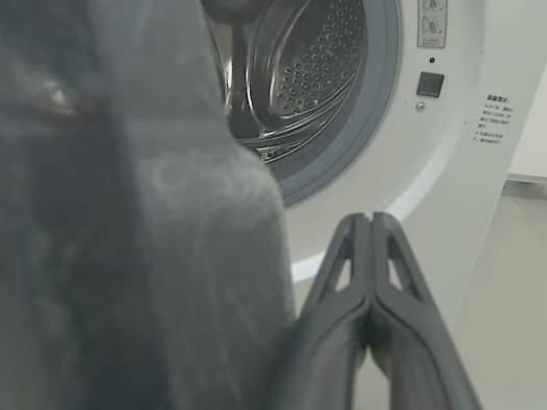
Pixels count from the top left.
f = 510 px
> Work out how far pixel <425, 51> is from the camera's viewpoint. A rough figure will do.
0.40 m
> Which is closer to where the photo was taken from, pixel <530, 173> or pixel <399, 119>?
Pixel <399, 119>
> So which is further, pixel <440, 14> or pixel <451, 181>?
Pixel <451, 181>
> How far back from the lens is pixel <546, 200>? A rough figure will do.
1.26 m
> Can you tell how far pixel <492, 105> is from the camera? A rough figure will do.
0.41 m
